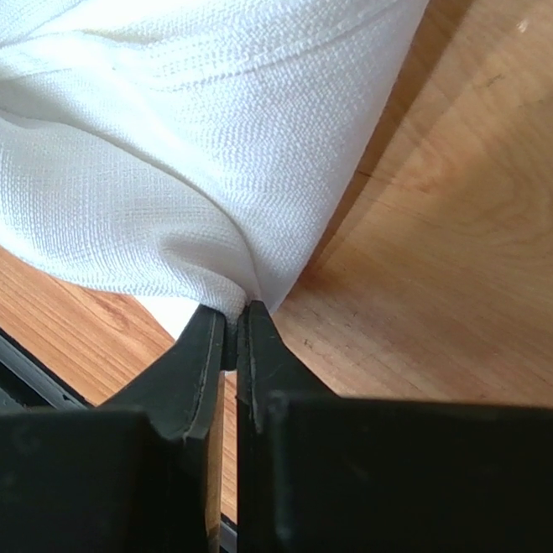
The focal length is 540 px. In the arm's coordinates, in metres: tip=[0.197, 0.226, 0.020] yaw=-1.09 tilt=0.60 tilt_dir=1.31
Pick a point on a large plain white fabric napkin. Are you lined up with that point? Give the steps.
Large plain white fabric napkin: pixel (126, 94)
Spot straight below the gripper: (243, 293)
Offset right in the image ≈ -0.028 m
Offset up in the image ≈ 0.056 m
Image right, in the arm's axes = (cos(yaw), sin(yaw)) = (cos(-1.09), sin(-1.09)) = (0.462, -0.887)
Image up, in the arm's axes = (-sin(yaw), cos(yaw)) = (0.887, 0.462)
Move = offset right × image right + offset up × image up = -0.028 × (0.462, -0.887) + 0.056 × (0.887, 0.462) = (0.037, 0.051) m
Target = tip + move = (0.197, 0.226) + (0.037, 0.051) = (0.234, 0.277) m
Distance to move = √(0.037² + 0.051²) = 0.063 m
Lined up (within 0.02 m)? 0.063 ≥ 0.02, so no
